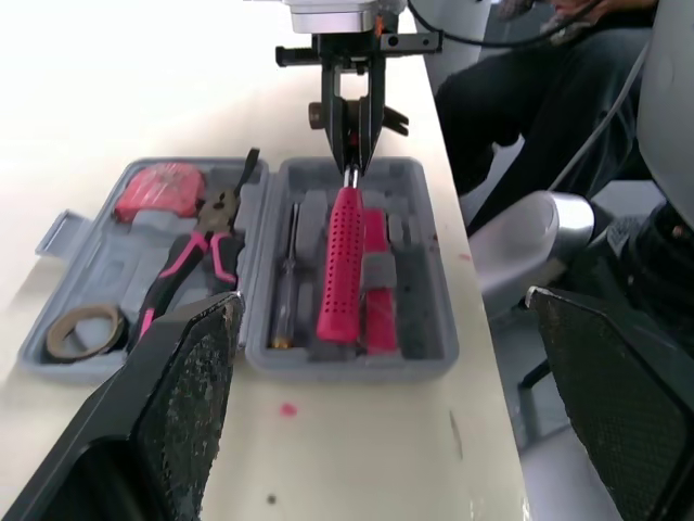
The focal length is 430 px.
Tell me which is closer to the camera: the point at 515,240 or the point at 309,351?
the point at 309,351

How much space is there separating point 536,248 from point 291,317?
0.279 metres

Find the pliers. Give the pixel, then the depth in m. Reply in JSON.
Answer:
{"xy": [207, 244], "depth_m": 0.290}

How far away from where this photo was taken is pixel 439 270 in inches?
10.64

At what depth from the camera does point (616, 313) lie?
0.076m

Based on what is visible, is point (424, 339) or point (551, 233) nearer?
point (424, 339)

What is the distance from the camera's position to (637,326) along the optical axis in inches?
2.84

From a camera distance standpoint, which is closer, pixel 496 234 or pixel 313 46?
pixel 313 46

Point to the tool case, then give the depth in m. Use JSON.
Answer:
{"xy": [425, 317], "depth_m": 0.255}

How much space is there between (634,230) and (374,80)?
0.878ft

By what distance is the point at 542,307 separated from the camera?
0.323 feet

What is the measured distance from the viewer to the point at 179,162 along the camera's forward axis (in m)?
0.355

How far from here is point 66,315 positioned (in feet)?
0.837

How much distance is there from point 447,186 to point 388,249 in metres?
0.104

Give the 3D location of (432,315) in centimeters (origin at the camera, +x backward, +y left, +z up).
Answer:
(-25.3, -4.9, -3.2)

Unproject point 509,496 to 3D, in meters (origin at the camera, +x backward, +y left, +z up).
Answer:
(-0.203, -0.077, -0.113)

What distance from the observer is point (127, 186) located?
33.3 centimetres

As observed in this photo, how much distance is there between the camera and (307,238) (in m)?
0.301

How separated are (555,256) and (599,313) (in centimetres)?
37.1
